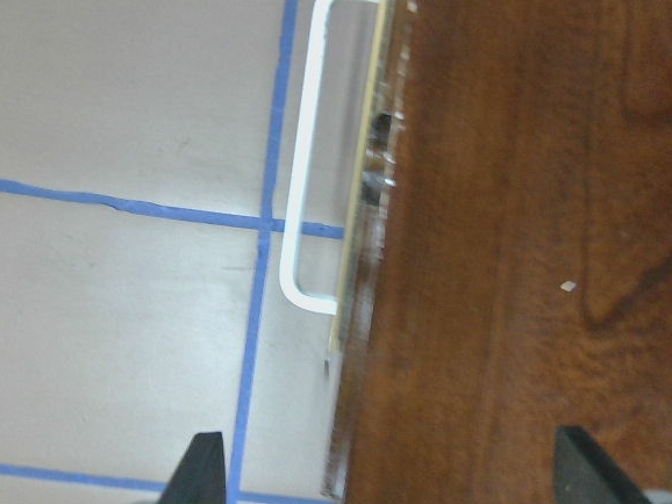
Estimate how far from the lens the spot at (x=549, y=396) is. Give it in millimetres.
~248 mm

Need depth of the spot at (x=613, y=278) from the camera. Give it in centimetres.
~23.9 cm

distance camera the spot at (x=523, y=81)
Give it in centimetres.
~22.1 cm

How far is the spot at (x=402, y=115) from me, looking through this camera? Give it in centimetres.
~22.3 cm

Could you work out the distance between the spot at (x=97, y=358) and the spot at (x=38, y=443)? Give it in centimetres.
~9.6 cm

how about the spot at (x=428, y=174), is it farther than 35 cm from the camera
No

